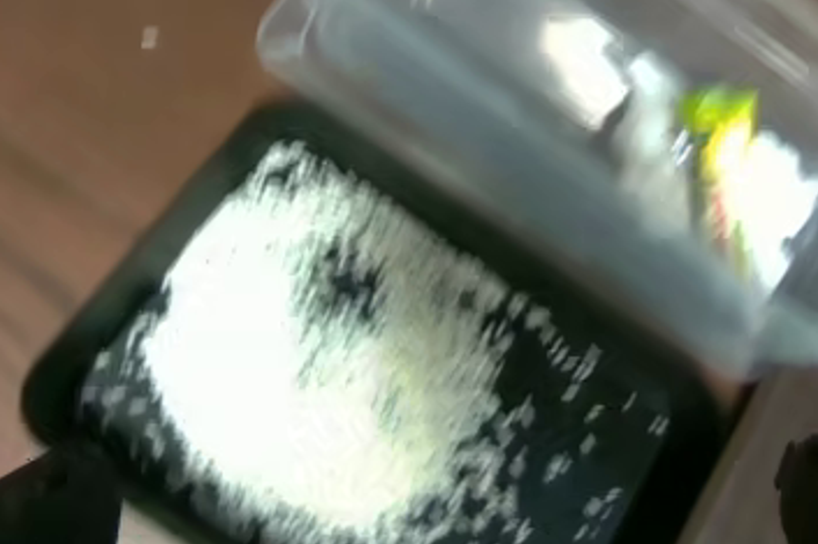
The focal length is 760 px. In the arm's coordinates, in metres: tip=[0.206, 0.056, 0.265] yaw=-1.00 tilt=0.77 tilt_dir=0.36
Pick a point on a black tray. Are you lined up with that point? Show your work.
Black tray: pixel (286, 121)
Going straight down, the gripper lands at: (322, 449)
Offset right in the picture ≈ -0.027 m
Offset up in the picture ≈ 0.163 m
Picture right, in the arm's axes = (cos(yaw), sin(yaw)) = (cos(-1.00), sin(-1.00)) = (0.540, -0.841)
Picture up, in the arm's axes = (-sin(yaw), cos(yaw)) = (0.841, 0.540)
Move = offset right · picture right + offset up · picture up = -0.027 · (0.540, -0.841) + 0.163 · (0.841, 0.540) = (0.123, 0.111) m
Target = tip + move = (0.206, 0.056) + (0.123, 0.111) = (0.329, 0.167) m
Length of the move = √(0.123² + 0.111²) = 0.166 m
Lined up (within 0.02 m)? 0.166 ≥ 0.02, so no
